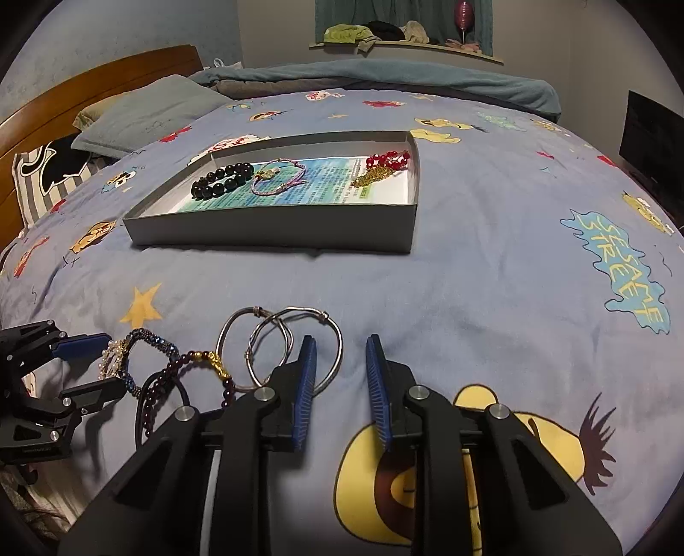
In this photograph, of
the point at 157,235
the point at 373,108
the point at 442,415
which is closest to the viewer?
the point at 442,415

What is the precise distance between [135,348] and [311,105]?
0.781 m

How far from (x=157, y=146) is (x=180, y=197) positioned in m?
0.486

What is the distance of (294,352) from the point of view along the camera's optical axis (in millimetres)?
126

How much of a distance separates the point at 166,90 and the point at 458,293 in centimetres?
134.8

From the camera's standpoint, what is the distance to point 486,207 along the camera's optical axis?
0.204 m

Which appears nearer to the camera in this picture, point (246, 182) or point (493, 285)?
point (493, 285)

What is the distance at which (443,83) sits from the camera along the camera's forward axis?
80.0 centimetres

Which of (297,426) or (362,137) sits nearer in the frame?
(297,426)

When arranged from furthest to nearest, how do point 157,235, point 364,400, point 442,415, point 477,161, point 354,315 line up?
1. point 477,161
2. point 157,235
3. point 354,315
4. point 364,400
5. point 442,415

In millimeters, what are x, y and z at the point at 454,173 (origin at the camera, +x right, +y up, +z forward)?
(129, 119, 257)

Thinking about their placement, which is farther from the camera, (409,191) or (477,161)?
(477,161)

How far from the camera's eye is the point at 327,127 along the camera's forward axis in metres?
0.452

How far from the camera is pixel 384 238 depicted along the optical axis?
0.530ft

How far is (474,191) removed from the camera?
0.225m

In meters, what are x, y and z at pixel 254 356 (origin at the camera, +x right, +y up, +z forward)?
(-0.044, -0.039, 0.129)

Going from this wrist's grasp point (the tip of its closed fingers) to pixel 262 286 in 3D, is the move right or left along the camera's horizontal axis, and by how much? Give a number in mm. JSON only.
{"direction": "left", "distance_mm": 49}

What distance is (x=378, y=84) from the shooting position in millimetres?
891

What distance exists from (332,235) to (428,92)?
3.568 ft

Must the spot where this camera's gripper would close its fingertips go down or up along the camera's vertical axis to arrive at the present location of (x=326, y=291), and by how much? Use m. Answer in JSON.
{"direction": "up", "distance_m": 0.030}

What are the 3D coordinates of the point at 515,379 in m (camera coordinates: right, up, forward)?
(0.085, -0.047, 0.099)

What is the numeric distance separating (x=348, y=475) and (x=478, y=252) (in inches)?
6.11

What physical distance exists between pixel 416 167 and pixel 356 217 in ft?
0.281

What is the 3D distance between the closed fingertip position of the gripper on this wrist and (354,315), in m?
0.021

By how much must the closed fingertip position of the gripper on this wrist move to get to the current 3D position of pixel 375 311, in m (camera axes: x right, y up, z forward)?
(0.018, 0.020, 0.006)

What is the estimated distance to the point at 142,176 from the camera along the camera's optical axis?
0.404 m

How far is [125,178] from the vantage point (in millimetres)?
421
